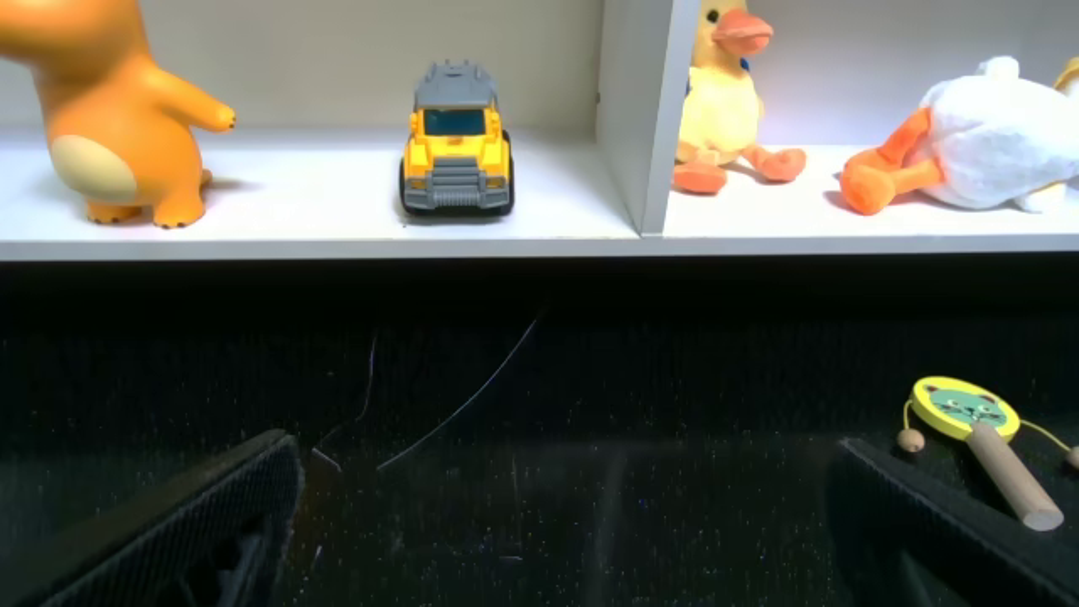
When shrinking the frame from the right edge only, which survives the crop longest, the yellow truck or the duck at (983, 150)?
Answer:
The yellow truck.
With col = 1 - int(2 * x / width), which index would the orange toy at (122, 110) get, column 0 or column 1?
Answer:
Column 1.
Pushing it toward the image centre, which direction does the orange toy go: right or left?
Answer:
Right.
Which word wrongly describes where the duck is relative to the yellow truck, left or right?
Answer:
Left.
